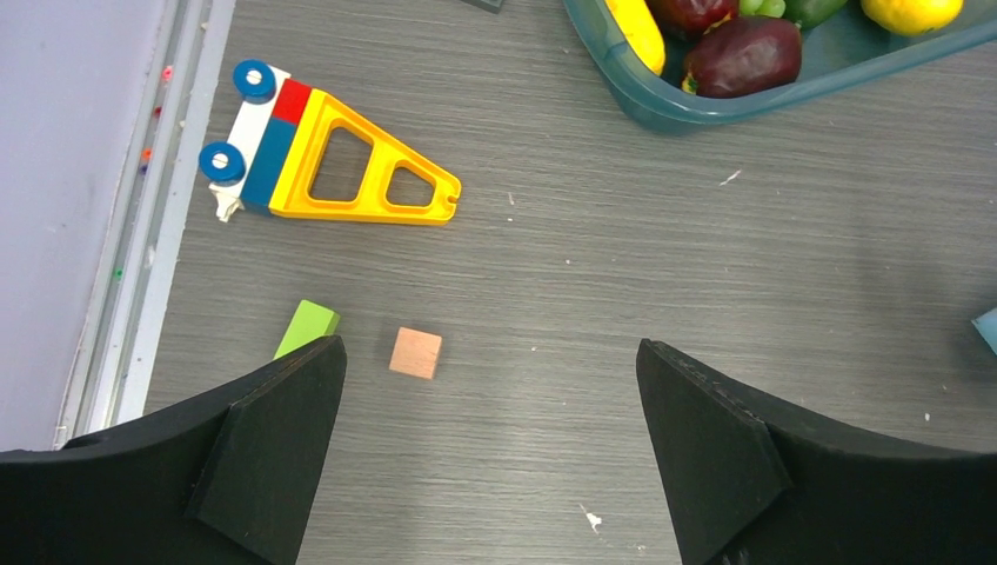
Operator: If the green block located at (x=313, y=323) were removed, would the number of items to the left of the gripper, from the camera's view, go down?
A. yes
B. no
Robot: A
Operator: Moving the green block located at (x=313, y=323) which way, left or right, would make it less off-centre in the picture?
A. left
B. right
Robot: B
